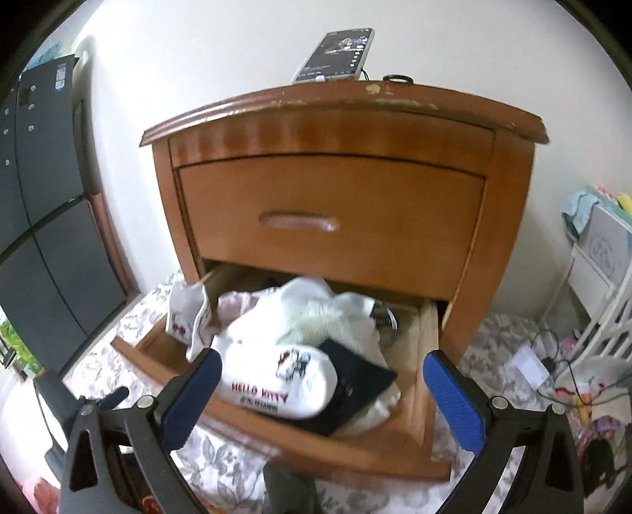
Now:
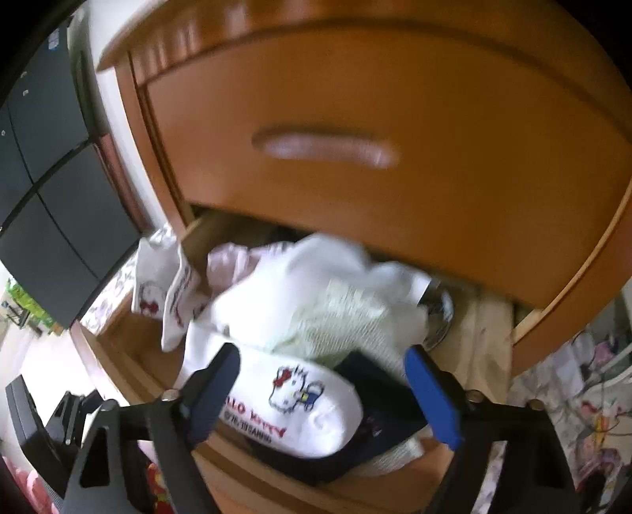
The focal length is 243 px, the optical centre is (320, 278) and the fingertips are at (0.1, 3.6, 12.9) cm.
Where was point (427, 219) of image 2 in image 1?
[360, 258]
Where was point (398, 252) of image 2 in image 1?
[347, 281]
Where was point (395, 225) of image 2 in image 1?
[343, 264]
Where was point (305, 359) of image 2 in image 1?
[297, 343]
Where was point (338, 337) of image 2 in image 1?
[316, 329]
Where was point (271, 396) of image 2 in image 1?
[277, 371]
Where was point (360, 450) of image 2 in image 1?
[341, 410]
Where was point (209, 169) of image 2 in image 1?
[223, 235]
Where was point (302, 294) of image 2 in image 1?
[292, 310]
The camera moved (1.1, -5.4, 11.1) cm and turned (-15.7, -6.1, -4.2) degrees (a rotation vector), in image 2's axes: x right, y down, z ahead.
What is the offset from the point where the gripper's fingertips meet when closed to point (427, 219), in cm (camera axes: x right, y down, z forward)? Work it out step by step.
Match in image 1: (360, 258)
Lens distortion: too large to triangulate
Estimated depth ≈ 13.6 cm
Right of the camera ≈ 6.6 cm
Down from the camera ≈ -3.6 cm
Offset = (right, down, depth) - fingertips = (6.6, -3.6, 13.6) - (0.1, 3.6, 12.9) = (6.5, -7.2, 0.7) cm
If I closed now, would that point be between the fingertips? no
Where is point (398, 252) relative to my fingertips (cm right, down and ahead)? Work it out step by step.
Match in image 1: (347, 281)
Lens distortion: too large to triangulate
Estimated depth ≈ 16.6 cm
Right of the camera ≈ 5.6 cm
Down from the camera ≈ -1.9 cm
Offset = (right, down, depth) - fingertips = (5.6, -1.9, 16.6) - (0.1, 3.6, 12.9) = (5.5, -5.5, 3.7) cm
If I closed now, would that point be between the fingertips? no
